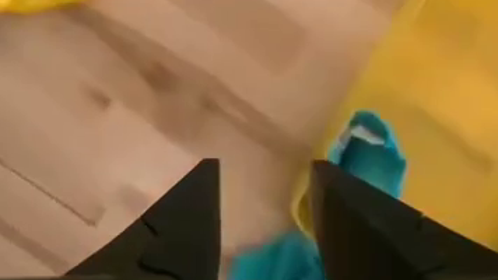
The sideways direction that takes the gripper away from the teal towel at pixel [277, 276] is left.
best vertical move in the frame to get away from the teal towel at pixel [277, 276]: up
